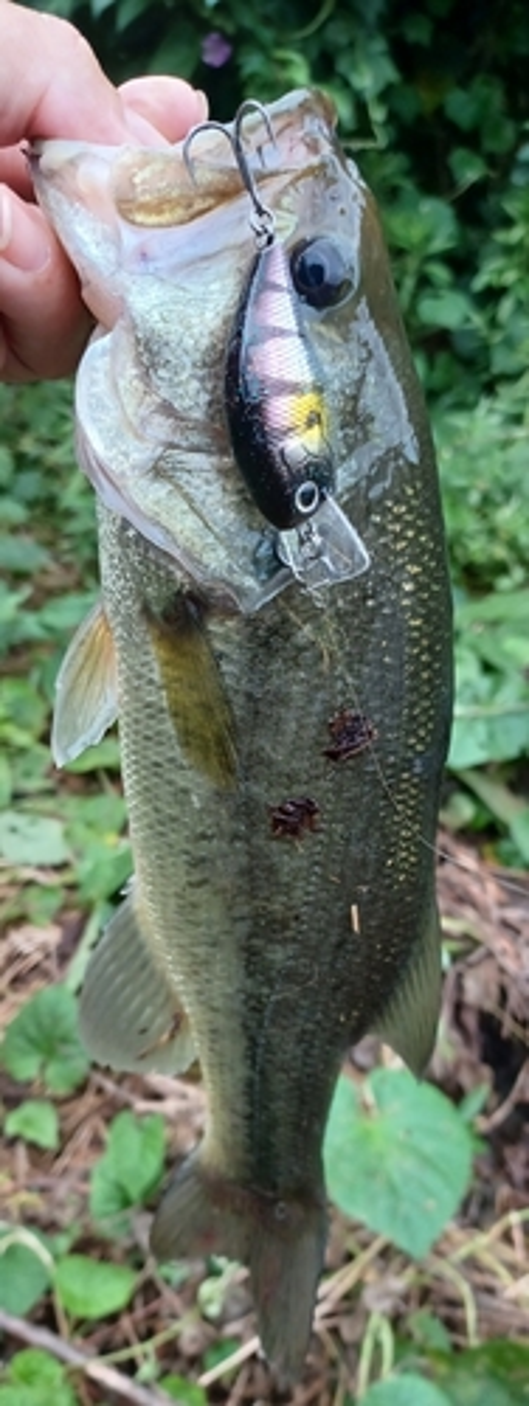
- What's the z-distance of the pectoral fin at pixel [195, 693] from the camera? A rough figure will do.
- 38 cm, roughly.
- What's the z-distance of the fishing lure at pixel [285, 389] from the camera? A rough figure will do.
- 36 cm, roughly.
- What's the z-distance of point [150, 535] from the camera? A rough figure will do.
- 38 cm, roughly.
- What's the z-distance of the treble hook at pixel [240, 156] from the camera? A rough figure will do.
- 36 cm, roughly.
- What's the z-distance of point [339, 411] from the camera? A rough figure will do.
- 37 cm, roughly.
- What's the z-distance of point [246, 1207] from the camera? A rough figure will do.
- 47 cm, roughly.
